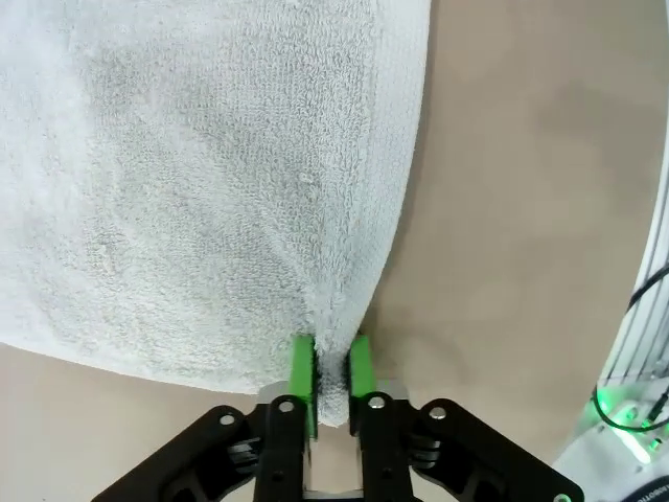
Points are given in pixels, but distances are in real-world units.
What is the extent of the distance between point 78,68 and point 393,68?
4.67 inches

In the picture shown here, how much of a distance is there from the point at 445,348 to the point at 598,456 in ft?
1.152

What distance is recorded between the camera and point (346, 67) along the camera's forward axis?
4.53 inches

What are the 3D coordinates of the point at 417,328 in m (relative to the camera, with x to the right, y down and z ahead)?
(0.035, 0.029, 0.153)

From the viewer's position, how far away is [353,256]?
0.137 metres

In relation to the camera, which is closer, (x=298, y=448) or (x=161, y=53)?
(x=298, y=448)

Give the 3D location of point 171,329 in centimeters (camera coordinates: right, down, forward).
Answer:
(-6.9, 3.1, 15.0)

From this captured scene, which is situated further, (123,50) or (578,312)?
(578,312)

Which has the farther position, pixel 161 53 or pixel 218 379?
pixel 218 379

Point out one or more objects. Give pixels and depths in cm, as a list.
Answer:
- white towel (210,178): 12.7 cm

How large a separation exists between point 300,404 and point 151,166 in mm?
97

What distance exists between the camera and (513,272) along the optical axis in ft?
0.473

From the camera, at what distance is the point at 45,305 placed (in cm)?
14.6

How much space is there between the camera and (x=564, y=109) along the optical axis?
12.1 centimetres

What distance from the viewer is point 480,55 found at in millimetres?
116

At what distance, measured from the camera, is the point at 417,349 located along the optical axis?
0.512ft

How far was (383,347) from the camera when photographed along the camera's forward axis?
156 mm

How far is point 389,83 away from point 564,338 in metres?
0.139
